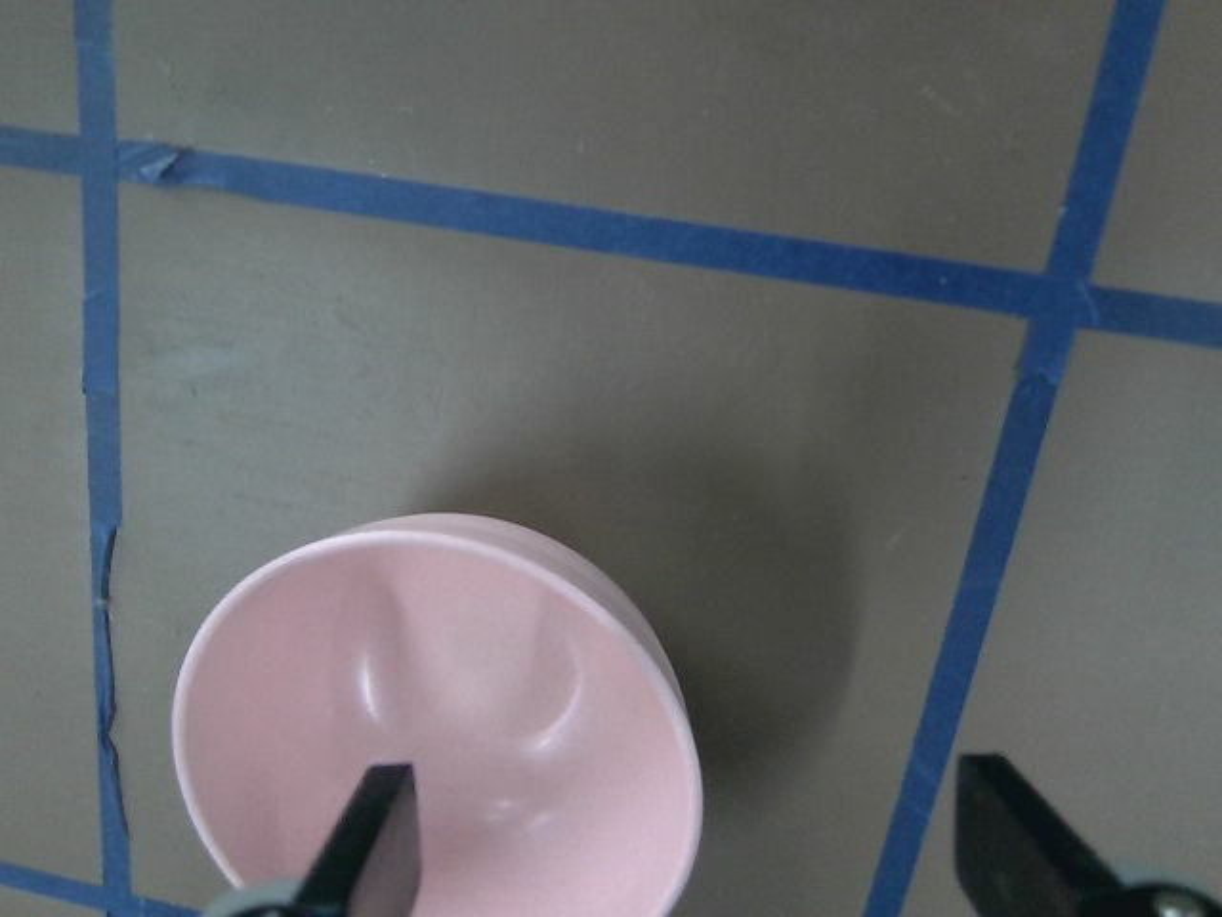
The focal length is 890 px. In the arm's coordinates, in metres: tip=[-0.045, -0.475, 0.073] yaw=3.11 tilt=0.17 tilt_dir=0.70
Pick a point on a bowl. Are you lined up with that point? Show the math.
Bowl: pixel (461, 648)
Spot straight below the gripper: (687, 726)
Error right in the image ≈ -0.065 m
Error up in the image ≈ -0.010 m (measured in the arm's xy plane; from this camera angle, the point appears above the landing spot)
Image right, in the arm's axes = (cos(yaw), sin(yaw)) = (cos(3.11), sin(3.11)) = (-1.000, 0.032)
Image up, in the arm's axes = (-sin(yaw), cos(yaw)) = (-0.032, -1.000)
Move = error right × image right + error up × image up = -0.065 × (-1.000, 0.032) + (-0.010) × (-0.032, -1.000) = (0.065, 0.008) m
Goal = tip + move = (-0.045, -0.475) + (0.065, 0.008) = (0.020, -0.467) m
Length of the move = √(0.065² + 0.008²) = 0.065 m
Lined up (within 0.02 m)? 0.065 ≥ 0.02, so no
